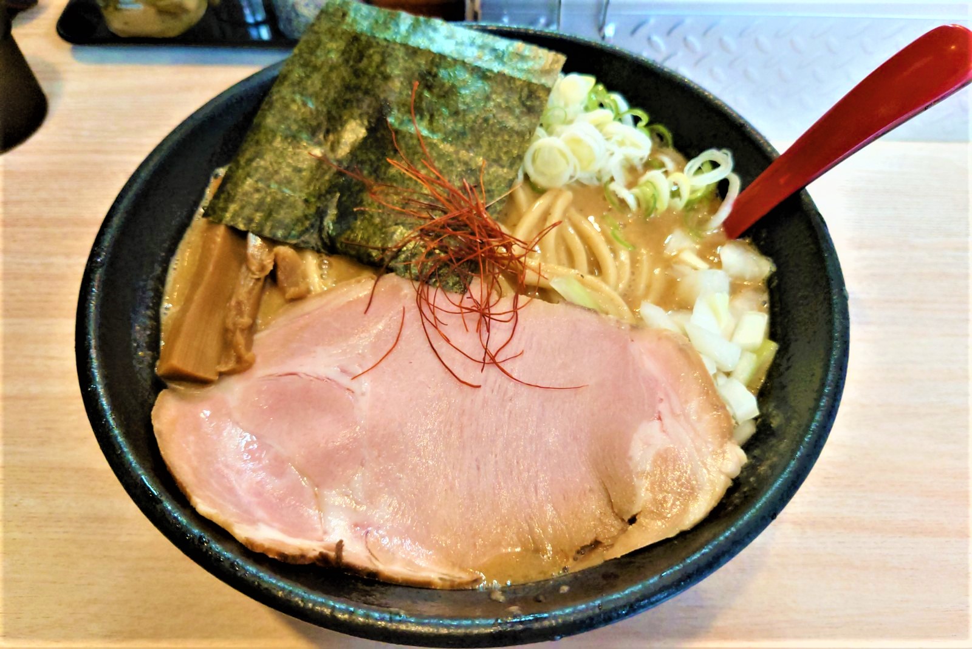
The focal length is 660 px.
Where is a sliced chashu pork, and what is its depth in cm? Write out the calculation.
Position in the image: (449, 441)
Edge pixels: (158, 436), (741, 451)
Size in pixels = sqrt((741 - 158)^2 + (451 - 436)^2) = 583 px
True size ≈ 15.5 cm
Depth = focal length * true size / size in pixels = 660 * 15.5 / 583 = 17.5 cm
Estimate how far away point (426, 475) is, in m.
0.174
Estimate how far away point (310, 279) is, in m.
0.202
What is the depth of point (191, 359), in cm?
18.0
